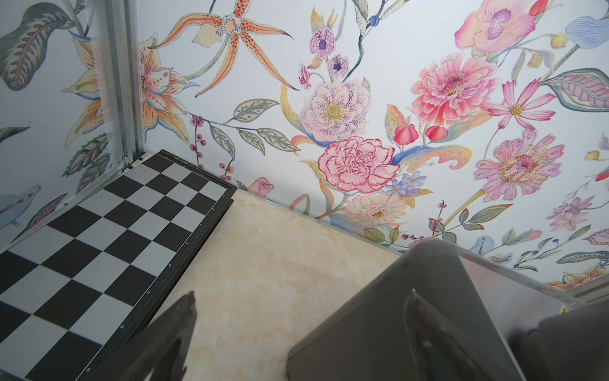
Are my finger tips less than 400 mm off from the chessboard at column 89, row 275? Answer in JSON.
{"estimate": true}
